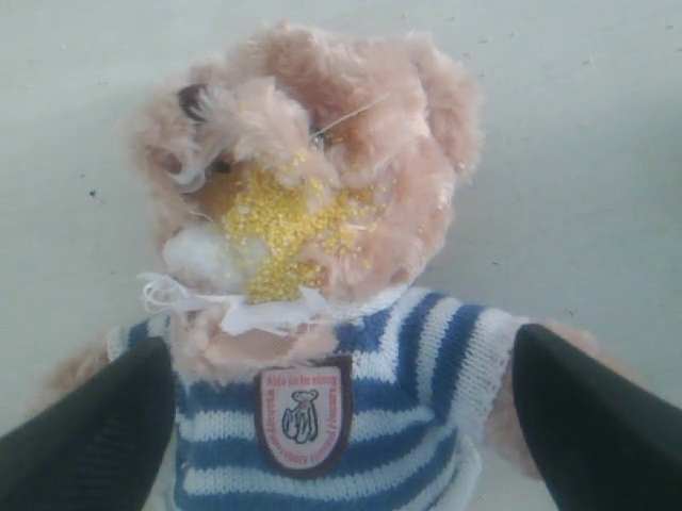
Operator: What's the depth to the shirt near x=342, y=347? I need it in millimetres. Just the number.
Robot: 166
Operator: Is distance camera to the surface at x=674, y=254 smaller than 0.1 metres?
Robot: nope
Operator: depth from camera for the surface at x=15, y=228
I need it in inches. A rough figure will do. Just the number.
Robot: 10
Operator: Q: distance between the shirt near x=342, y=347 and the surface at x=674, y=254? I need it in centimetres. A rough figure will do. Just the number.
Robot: 18
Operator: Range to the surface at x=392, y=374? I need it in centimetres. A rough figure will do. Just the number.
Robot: 17
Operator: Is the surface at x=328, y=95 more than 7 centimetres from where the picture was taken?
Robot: yep
